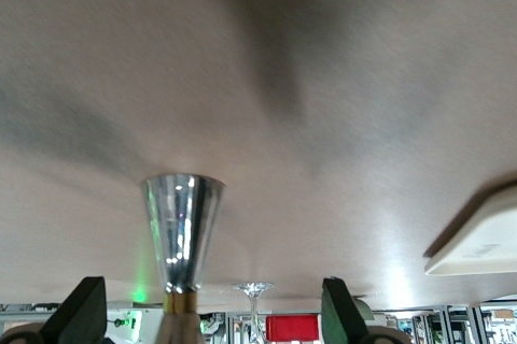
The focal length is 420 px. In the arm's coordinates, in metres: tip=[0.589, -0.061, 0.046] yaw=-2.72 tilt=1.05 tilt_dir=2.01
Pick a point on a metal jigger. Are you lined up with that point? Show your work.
Metal jigger: pixel (182, 199)
Going straight down, the gripper lands at: (211, 192)
Gap right in the image ≈ -0.013 m
Gap up in the image ≈ 0.002 m
Image right, in the arm's axes = (cos(yaw), sin(yaw)) = (cos(-2.72), sin(-2.72)) = (-0.912, -0.409)
Image up, in the arm's axes = (-sin(yaw), cos(yaw)) = (0.409, -0.912)
Move = gap right × image right + gap up × image up = -0.013 × (-0.912, -0.409) + 0.002 × (0.409, -0.912) = (0.013, 0.003) m
Target = tip + move = (0.589, -0.061) + (0.013, 0.003) = (0.602, -0.058) m
Distance to move = √(0.013² + 0.003²) = 0.013 m
Lined up (within 0.02 m)? 0.013 < 0.02, so yes
